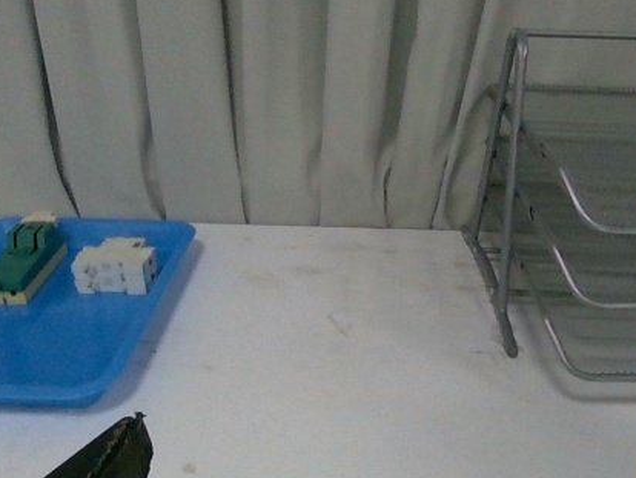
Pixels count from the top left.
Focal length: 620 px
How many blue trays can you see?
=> Just one.
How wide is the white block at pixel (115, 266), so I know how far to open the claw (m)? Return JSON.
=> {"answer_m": 0.083}
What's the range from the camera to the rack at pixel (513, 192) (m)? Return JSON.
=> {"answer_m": 0.552}
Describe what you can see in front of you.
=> A white tabletop with a few faint marks stands in front of a pale grey curtain. On the left is a blue tray holding a green and cream block-like object and a white one, and on the right is a grey metal rack with several tiers. A dark, shiny tip, probably part of my gripper, pokes in at the lower left.
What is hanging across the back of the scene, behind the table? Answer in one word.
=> Curtain
